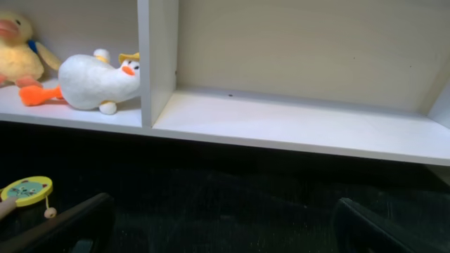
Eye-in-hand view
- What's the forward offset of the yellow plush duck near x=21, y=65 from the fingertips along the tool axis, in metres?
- 0.273 m.
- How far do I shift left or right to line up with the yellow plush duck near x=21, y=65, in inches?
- Left by 12.4 in.
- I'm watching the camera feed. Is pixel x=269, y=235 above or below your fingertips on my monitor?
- Below.
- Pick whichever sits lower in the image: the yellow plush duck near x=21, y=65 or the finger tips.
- The finger tips.
